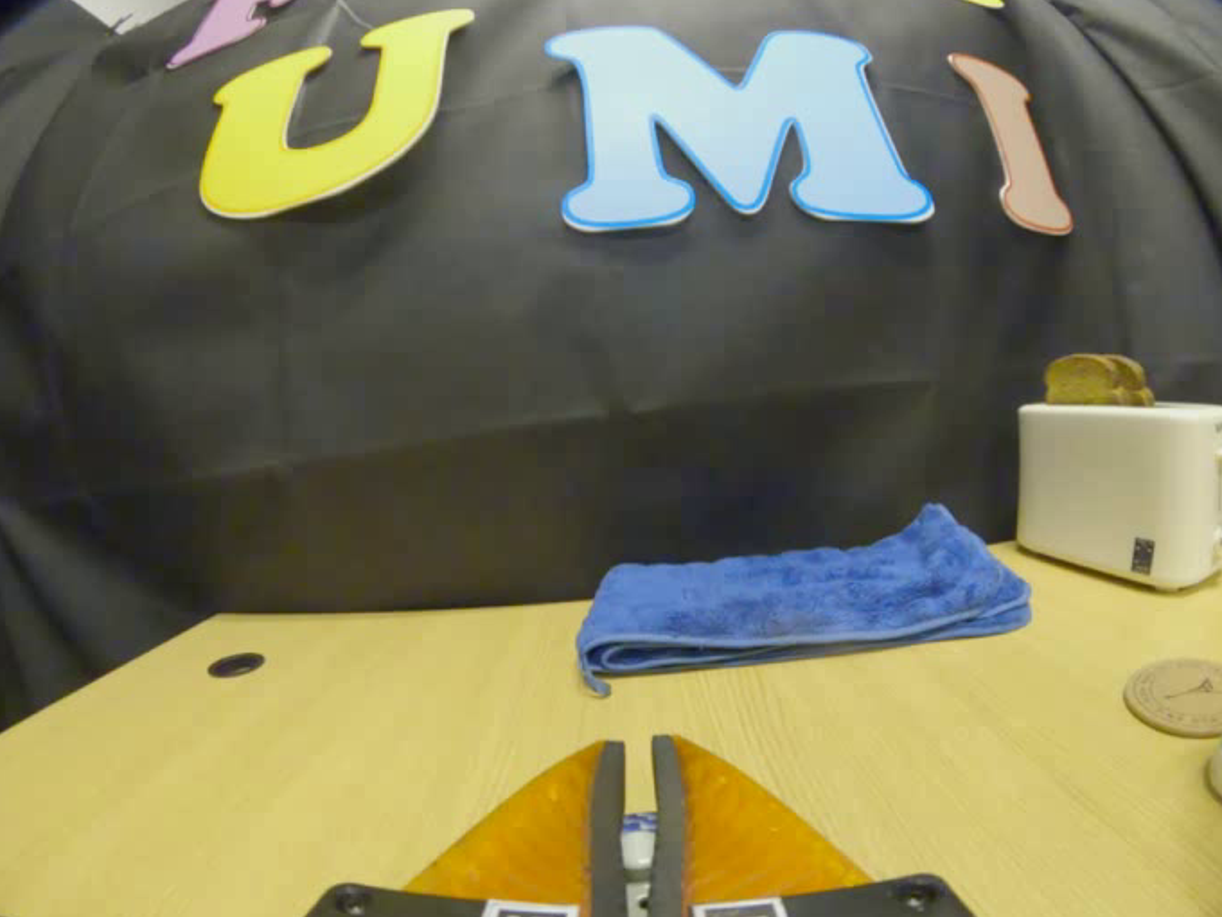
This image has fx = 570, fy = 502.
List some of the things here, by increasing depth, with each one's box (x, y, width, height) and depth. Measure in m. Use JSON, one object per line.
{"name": "blue towel", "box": [577, 503, 453, 191], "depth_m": 0.411}
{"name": "yellow letter", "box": [201, 9, 273, 210], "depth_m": 0.432}
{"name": "blue letter", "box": [546, 27, 387, 205], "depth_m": 0.451}
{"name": "pink letter", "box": [947, 54, 126, 182], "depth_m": 0.477}

